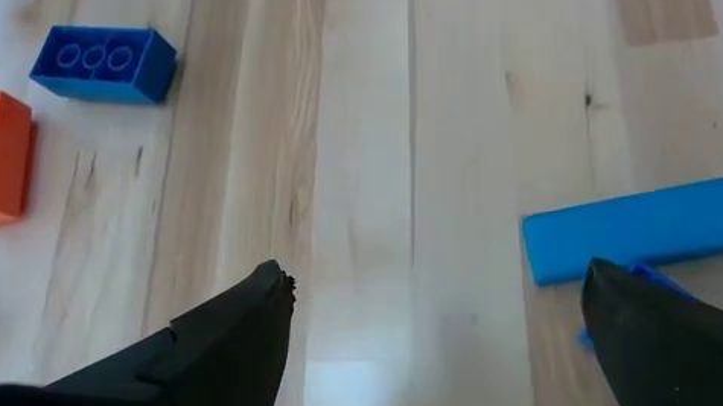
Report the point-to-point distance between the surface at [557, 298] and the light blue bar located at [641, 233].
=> 38 millimetres.
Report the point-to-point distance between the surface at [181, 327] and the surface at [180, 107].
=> 204 millimetres.
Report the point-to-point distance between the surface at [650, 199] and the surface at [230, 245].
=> 172 millimetres.
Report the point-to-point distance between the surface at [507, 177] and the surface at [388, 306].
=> 72 millimetres.
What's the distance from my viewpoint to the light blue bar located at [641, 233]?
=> 169 millimetres.
